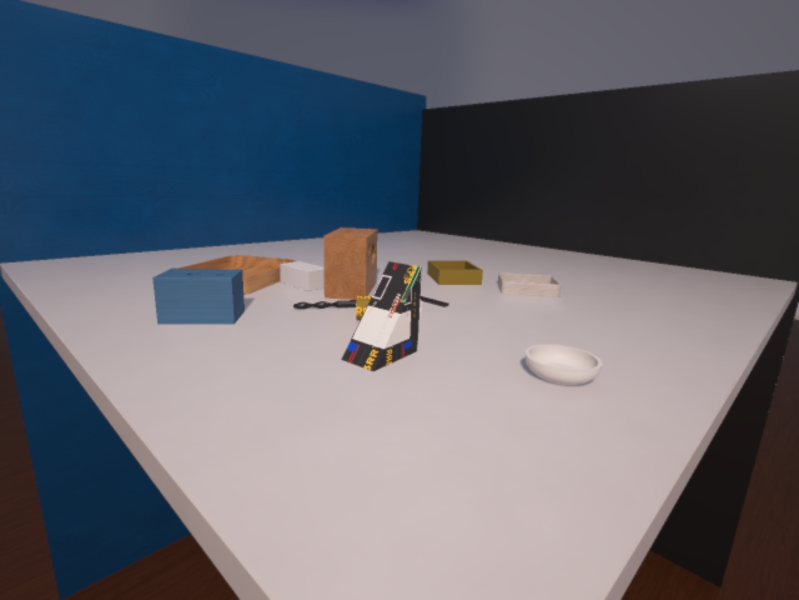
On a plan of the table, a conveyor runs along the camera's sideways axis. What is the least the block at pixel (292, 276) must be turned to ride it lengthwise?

approximately 43 deg

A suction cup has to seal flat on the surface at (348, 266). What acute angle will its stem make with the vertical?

approximately 90 deg

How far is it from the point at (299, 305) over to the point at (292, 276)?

approximately 14.7 cm

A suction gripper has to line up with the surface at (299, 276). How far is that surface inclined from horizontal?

approximately 89 deg

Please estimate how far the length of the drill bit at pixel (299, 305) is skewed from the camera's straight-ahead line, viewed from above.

approximately 75 deg

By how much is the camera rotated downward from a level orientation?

approximately 15 deg

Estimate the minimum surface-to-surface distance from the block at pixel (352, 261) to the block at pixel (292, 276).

approximately 1.0 cm

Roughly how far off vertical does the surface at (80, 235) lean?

approximately 0 deg

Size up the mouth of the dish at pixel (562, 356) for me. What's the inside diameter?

approximately 6.6 cm

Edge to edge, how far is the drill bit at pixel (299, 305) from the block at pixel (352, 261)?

approximately 3.1 cm

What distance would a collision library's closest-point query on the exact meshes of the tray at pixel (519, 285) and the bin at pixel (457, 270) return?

approximately 3.0 cm

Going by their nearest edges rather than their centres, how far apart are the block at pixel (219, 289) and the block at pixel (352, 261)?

approximately 13.0 cm

